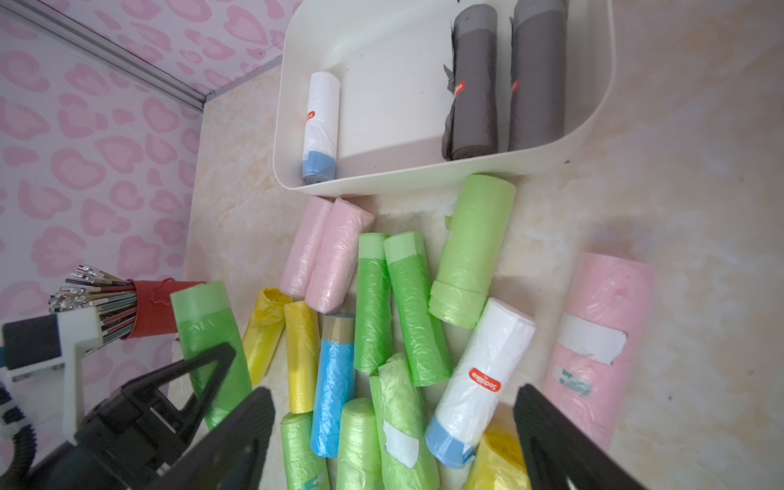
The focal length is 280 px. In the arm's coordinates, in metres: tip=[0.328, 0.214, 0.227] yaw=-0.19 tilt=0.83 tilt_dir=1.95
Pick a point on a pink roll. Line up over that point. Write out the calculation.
Pink roll: at (611, 295)
Spot straight below the gripper: (490, 345)
Error right in the picture: about 0.087 m
Error up in the picture: about 0.039 m
Picture right, in the arm's axes = (cos(yaw), sin(yaw)) = (cos(-0.19), sin(-0.19)) = (0.982, -0.189)
Picture up, in the arm's axes = (-sin(yaw), cos(yaw)) = (0.189, 0.982)
Move = error right * picture right + error up * picture up = 0.087 * (0.982, -0.189) + 0.039 * (0.189, 0.982) = (0.093, 0.022) m
New position = tip + move = (0.328, 0.214) + (0.093, 0.022) = (0.421, 0.236) m
Distance to move = sqrt(0.093^2 + 0.022^2) = 0.096 m
Already lined up (within 0.02 m)? 0.096 >= 0.02, so no
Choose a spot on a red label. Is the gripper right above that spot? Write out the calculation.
Red label: at (483, 380)
Spot straight below the gripper: (490, 345)
Error right in the picture: about -0.009 m
Error up in the picture: about -0.028 m
Picture right, in the arm's axes = (cos(yaw), sin(yaw)) = (cos(-0.19), sin(-0.19)) = (0.982, -0.189)
Picture up, in the arm's axes = (-sin(yaw), cos(yaw)) = (0.189, 0.982)
Move = error right * picture right + error up * picture up = -0.009 * (0.982, -0.189) + (-0.028) * (0.189, 0.982) = (-0.014, -0.026) m
New position = tip + move = (0.328, 0.214) + (-0.014, -0.026) = (0.314, 0.188) m
Distance to move = sqrt((-0.014)^2 + (-0.026)^2) = 0.030 m
Lined up (within 0.02 m)? 0.030 >= 0.02, so no
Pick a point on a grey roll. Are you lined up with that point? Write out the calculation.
Grey roll: at (537, 114)
Spot straight below the gripper: (490, 345)
Error right in the picture: about 0.053 m
Error up in the picture: about 0.184 m
Picture right, in the arm's axes = (cos(yaw), sin(yaw)) = (cos(-0.19), sin(-0.19)) = (0.982, -0.189)
Picture up, in the arm's axes = (-sin(yaw), cos(yaw)) = (0.189, 0.982)
Move = error right * picture right + error up * picture up = 0.053 * (0.982, -0.189) + 0.184 * (0.189, 0.982) = (0.087, 0.171) m
New position = tip + move = (0.328, 0.214) + (0.087, 0.171) = (0.415, 0.385) m
Distance to move = sqrt(0.087^2 + 0.171^2) = 0.192 m
Lined up (within 0.02 m)? 0.192 >= 0.02, so no
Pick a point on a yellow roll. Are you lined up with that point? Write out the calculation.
Yellow roll: at (303, 339)
Spot straight below the gripper: (490, 345)
Error right in the picture: about -0.231 m
Error up in the picture: about -0.009 m (measured parallel to the ground, though from here the point appears above the landing spot)
Picture right, in the arm's axes = (cos(yaw), sin(yaw)) = (cos(-0.19), sin(-0.19)) = (0.982, -0.189)
Picture up, in the arm's axes = (-sin(yaw), cos(yaw)) = (0.189, 0.982)
Move = error right * picture right + error up * picture up = -0.231 * (0.982, -0.189) + (-0.009) * (0.189, 0.982) = (-0.229, 0.035) m
New position = tip + move = (0.328, 0.214) + (-0.229, 0.035) = (0.099, 0.249) m
Distance to move = sqrt((-0.229)^2 + 0.035^2) = 0.232 m
Lined up (within 0.02 m)? 0.232 >= 0.02, so no
